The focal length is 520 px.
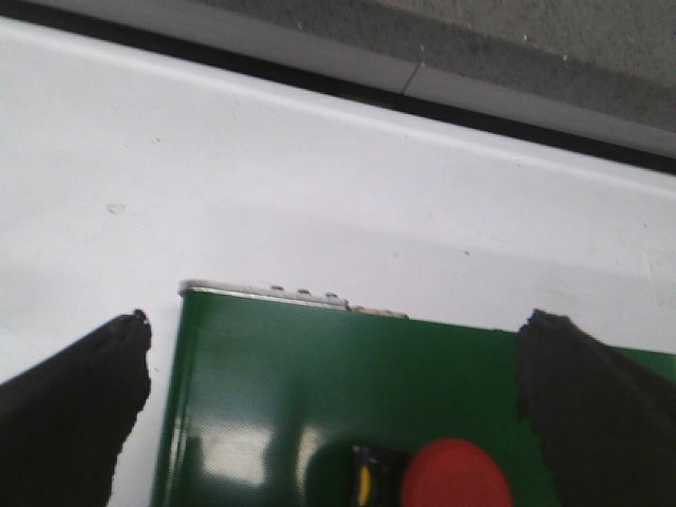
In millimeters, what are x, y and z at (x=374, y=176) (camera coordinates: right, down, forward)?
(25, -38, 368)

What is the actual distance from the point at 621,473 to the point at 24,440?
3.10 inches

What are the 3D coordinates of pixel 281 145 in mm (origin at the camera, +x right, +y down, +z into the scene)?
(-40, -59, 357)

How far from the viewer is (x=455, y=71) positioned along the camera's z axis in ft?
1.149

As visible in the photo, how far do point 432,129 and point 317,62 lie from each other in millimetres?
102

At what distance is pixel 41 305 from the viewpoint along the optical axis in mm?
281

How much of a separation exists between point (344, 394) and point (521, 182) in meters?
0.241

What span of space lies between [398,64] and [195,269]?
7.58 inches

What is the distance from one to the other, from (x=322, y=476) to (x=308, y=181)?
0.189m

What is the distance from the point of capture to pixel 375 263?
1.127 feet

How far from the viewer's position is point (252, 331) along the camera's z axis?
0.240 meters

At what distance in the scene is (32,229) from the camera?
0.294m

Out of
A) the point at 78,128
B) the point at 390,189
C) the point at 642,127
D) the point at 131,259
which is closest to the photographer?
the point at 131,259

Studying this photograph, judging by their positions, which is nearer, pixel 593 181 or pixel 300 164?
pixel 300 164

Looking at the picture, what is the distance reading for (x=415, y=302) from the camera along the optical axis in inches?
13.45

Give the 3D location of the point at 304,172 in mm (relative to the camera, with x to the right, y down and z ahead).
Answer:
(-23, -39, 354)

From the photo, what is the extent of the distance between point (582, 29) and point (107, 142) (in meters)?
0.313

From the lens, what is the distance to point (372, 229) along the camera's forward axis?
352 mm

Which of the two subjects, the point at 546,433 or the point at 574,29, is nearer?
the point at 546,433

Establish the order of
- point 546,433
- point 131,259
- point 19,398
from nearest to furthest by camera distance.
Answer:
point 19,398 < point 546,433 < point 131,259

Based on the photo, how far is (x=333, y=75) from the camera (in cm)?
37.8

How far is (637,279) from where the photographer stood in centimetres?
39.8

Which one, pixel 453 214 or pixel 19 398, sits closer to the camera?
pixel 19 398
